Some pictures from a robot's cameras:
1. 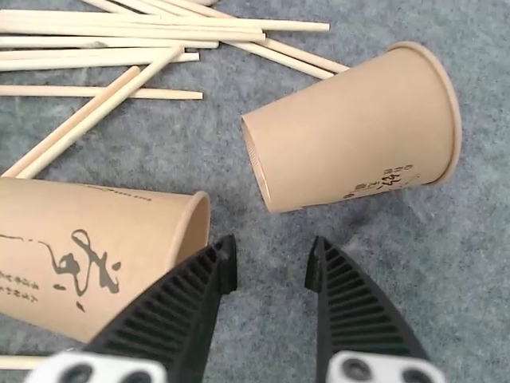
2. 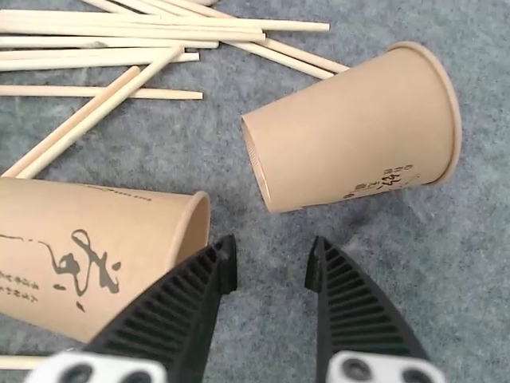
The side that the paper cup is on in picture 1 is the right.
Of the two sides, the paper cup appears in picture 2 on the right.
